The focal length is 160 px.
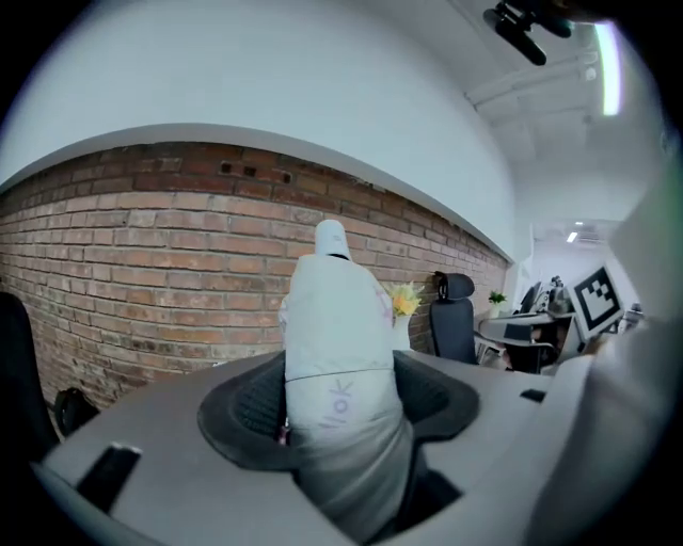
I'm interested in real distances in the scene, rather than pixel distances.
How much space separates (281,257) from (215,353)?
0.401 metres

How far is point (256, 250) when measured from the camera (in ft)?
1.520

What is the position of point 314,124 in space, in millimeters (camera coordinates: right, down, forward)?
(-75, -412, 350)

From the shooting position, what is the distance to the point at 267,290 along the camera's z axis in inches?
19.28

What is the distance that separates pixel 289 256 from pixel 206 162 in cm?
41.2

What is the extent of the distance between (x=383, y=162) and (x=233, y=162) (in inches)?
19.04

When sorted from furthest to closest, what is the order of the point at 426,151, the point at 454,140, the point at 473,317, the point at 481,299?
the point at 481,299 → the point at 473,317 → the point at 454,140 → the point at 426,151

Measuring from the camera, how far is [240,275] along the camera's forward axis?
45.0cm

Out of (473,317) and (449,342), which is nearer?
(449,342)

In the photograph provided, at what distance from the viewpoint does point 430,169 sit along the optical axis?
0.575m

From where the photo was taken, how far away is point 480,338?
2.878 ft

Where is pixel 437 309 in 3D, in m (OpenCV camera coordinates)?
(0.462, 0.180, 0.704)

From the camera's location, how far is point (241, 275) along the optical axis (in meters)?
0.451

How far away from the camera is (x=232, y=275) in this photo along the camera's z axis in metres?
0.438

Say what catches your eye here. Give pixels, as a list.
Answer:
- umbrella (336, 342)

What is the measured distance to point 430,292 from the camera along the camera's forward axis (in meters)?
0.874

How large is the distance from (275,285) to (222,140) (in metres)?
0.472

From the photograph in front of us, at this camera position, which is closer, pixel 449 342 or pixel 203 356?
pixel 203 356
